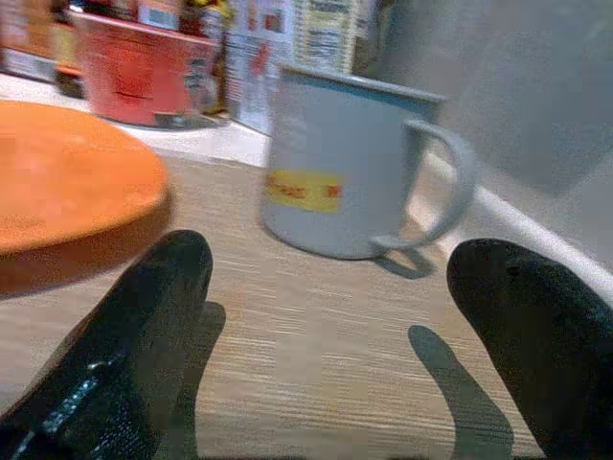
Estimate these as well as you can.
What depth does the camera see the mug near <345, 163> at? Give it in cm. about 15.9cm
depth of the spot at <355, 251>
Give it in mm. about 175mm
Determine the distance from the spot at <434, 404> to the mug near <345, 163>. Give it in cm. about 9.4cm
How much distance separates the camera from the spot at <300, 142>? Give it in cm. about 16.1cm
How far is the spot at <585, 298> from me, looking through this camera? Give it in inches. about 2.6in
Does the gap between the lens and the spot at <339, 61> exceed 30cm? yes
